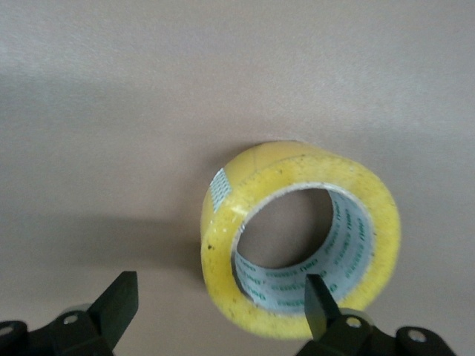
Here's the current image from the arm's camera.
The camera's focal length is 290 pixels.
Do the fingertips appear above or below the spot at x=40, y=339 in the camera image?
Above.
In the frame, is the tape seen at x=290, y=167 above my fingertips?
Yes.
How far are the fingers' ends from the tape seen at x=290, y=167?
8.2 centimetres.
